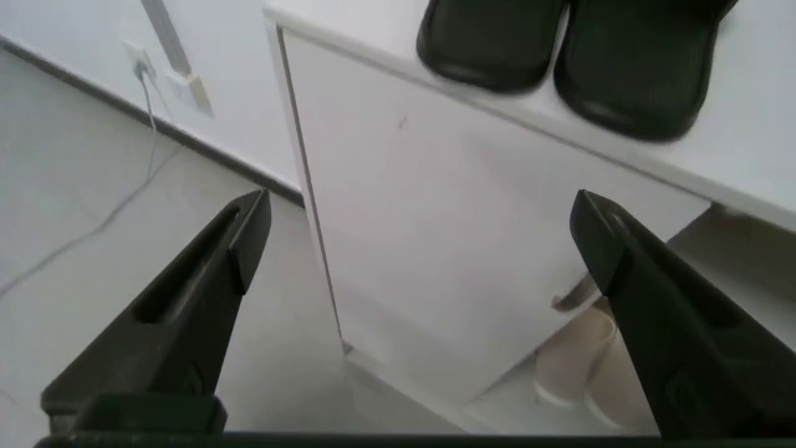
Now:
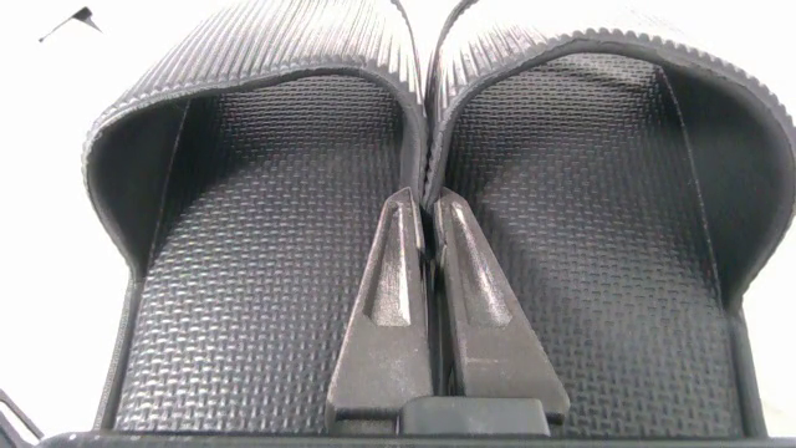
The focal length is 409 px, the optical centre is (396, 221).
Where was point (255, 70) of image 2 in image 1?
out of view
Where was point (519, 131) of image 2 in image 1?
out of view
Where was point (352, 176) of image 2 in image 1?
out of view
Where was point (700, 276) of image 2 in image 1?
out of view
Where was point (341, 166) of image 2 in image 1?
out of view
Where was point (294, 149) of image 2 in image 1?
out of view
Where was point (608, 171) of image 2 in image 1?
out of view
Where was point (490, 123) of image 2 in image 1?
out of view
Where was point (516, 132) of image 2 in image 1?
out of view
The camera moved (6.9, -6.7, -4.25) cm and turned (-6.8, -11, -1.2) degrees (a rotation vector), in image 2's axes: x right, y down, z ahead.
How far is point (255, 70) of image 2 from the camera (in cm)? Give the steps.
Same point in image 1: out of view, so can't triangulate
Estimated depth ~ 10.4 cm
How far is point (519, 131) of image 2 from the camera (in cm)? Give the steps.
Same point in image 1: out of view, so can't triangulate
Estimated depth ~ 14.0 cm
